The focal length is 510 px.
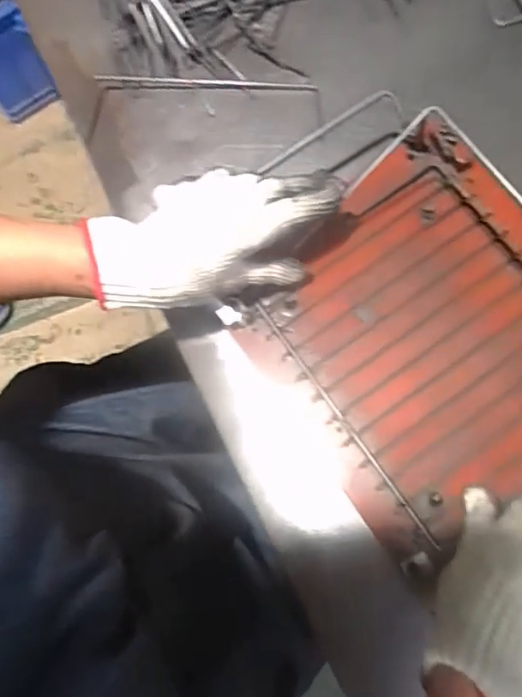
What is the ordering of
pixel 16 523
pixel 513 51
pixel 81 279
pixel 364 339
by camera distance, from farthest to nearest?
pixel 513 51 → pixel 364 339 → pixel 81 279 → pixel 16 523

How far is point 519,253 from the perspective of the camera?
38.2cm

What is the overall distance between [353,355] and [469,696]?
0.235m

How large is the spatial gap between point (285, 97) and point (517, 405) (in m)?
0.333

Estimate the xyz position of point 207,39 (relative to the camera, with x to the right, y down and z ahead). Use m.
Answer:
(-0.043, -0.269, 0.498)

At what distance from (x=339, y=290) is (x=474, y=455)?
163 millimetres

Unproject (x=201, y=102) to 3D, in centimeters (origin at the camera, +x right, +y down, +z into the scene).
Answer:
(-4.9, -21.2, 48.8)

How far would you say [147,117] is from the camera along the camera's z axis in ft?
1.616

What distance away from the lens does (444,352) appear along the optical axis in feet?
1.223

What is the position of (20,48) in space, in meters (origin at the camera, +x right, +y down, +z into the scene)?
(-0.534, -0.665, 1.315)

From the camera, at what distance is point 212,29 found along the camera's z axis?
1.617 ft

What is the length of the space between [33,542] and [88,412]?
0.249 meters

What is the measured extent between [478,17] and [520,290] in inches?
10.38

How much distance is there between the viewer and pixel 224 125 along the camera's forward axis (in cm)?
47.7

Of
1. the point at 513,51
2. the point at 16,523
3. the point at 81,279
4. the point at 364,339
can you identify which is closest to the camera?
the point at 16,523

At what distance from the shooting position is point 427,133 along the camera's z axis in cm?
41.8

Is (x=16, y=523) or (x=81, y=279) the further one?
(x=81, y=279)

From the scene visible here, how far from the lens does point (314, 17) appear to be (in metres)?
0.502

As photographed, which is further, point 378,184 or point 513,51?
point 513,51

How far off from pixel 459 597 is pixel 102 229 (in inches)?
12.50

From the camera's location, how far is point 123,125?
500 mm

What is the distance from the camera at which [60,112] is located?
55.14 inches
